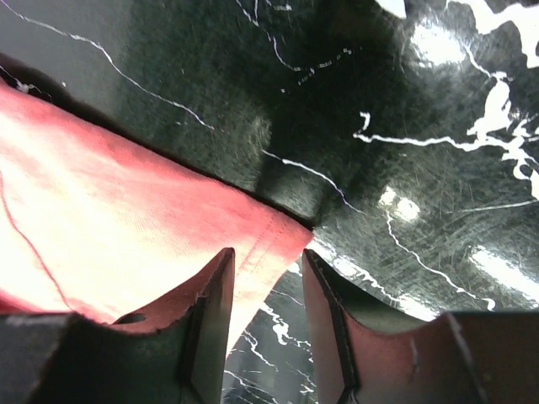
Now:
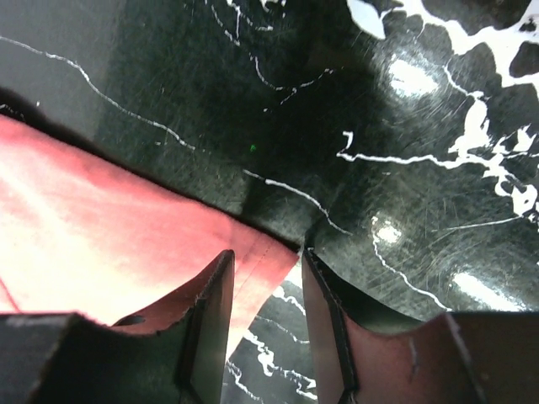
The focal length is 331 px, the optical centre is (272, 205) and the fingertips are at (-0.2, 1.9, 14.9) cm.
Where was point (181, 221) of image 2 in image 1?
[200, 199]
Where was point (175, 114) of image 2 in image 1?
[195, 94]
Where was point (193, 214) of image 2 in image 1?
[212, 192]
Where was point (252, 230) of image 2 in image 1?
[268, 208]
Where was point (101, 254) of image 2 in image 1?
[125, 228]
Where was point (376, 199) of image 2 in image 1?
[391, 180]
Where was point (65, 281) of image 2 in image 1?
[92, 253]
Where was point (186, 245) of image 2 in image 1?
[205, 221]
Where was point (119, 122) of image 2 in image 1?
[140, 102]
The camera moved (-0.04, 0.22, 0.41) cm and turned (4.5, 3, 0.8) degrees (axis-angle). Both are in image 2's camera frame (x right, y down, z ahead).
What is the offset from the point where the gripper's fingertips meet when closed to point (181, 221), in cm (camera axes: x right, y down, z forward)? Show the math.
Same point in image 1: (200, 199)
Lens distortion: small
With the camera's turn undone = (200, 199) rotated by (-4.5, -3, -0.8) degrees = (182, 226)
Disparity in y = 226 - 221 = 5 px, too small to triangulate
Depth by eye: about 15.5 cm
Right of the camera = (x - centre x) * depth / focal length = (181 - 272) * 15.5 / 331 = -4.3 cm
Down from the camera = (y - centre y) * depth / focal length = (221 - 205) * 15.5 / 331 = 0.7 cm
Offset = (right, down, depth) - fingertips = (-4.3, 0.7, 15.5) - (-0.2, 1.9, 14.9) = (-4.1, -1.2, 0.6) cm
Is that point where the fingertips would close? maybe
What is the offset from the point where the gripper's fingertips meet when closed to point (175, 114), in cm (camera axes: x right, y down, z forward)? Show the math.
Same point in image 1: (195, 94)
Lens distortion: small
With the camera's turn undone = (195, 94) rotated by (-4.5, -3, -0.8) degrees = (177, 122)
Disparity in y = 122 - 114 = 8 px, too small to triangulate
Depth by eye: about 13.2 cm
Right of the camera = (x - centre x) * depth / focal length = (175 - 272) * 13.2 / 331 = -3.9 cm
Down from the camera = (y - centre y) * depth / focal length = (114 - 205) * 13.2 / 331 = -3.6 cm
Offset = (right, down, depth) - fingertips = (-3.9, -3.6, 13.2) - (-0.2, 1.9, 14.9) = (-3.7, -5.5, -1.7) cm
Is that point where the fingertips would close? no
